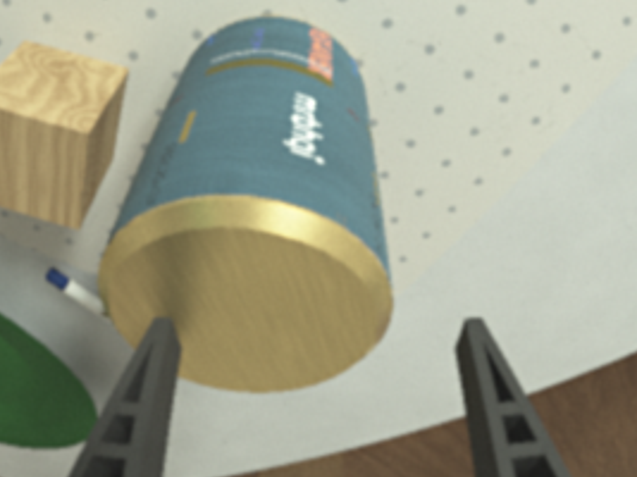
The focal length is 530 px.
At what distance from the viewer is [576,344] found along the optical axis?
0.33 meters

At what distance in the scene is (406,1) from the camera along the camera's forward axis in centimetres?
17.6

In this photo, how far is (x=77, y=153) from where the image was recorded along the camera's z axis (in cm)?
16.6

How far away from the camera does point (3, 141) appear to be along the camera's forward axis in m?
0.16

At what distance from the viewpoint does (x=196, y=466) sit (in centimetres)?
47.5

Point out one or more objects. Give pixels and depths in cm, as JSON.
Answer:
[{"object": "cube", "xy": [46, 132], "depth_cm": 15.9}, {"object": "can", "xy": [256, 215], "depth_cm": 10.4}]

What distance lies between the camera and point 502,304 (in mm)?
297

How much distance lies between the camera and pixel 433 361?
33.8 cm
